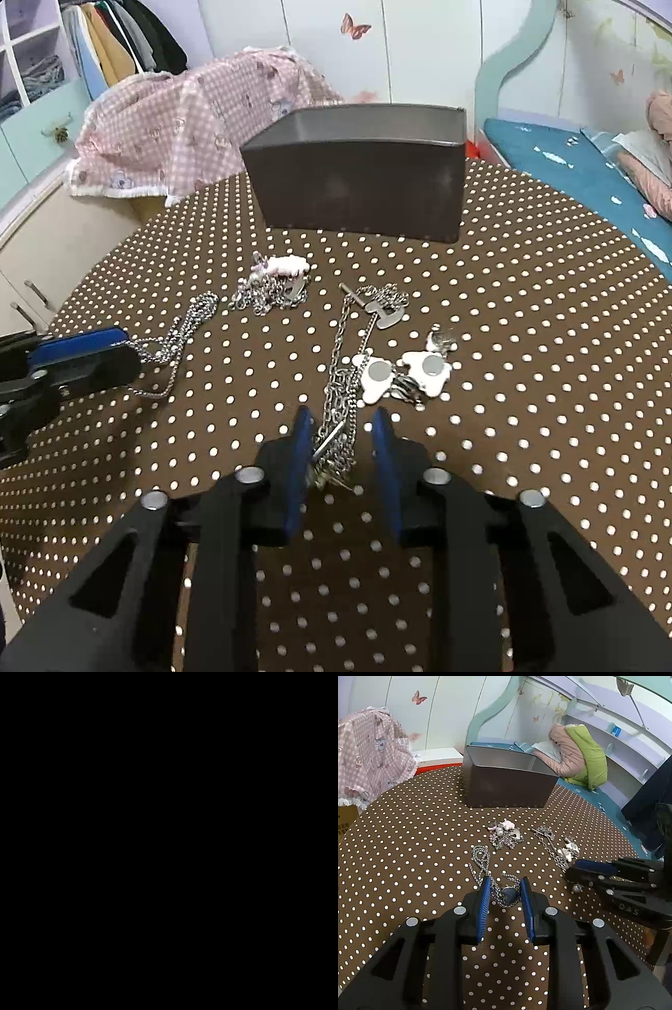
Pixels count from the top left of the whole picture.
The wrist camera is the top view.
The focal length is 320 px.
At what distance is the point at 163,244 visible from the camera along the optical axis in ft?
0.83

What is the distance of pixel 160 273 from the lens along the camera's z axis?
22.5 cm

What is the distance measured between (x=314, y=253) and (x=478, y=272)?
10.3 cm

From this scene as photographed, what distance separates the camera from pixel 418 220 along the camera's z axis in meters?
0.18

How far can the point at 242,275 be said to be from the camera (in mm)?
202

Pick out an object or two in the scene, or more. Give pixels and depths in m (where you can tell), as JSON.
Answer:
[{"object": "long silver chain", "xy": [341, 377]}, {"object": "open dark metal box", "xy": [362, 196], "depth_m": 0.183}, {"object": "teal bed", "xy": [599, 171]}]

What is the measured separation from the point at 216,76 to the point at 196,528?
90.7 centimetres

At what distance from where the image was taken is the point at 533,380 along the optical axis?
12.8 cm

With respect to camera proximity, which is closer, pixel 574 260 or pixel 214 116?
pixel 574 260

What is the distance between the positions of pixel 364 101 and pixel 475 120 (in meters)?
0.50

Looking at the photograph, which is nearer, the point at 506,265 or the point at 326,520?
the point at 326,520

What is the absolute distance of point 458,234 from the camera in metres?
0.19

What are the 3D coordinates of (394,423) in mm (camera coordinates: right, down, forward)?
(25, 37, 129)

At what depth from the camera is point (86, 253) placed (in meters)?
0.71

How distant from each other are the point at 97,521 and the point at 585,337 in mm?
281

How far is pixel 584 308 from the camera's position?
0.473 feet

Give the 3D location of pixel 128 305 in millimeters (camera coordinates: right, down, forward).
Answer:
(-161, -24, 210)

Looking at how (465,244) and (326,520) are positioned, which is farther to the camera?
(465,244)
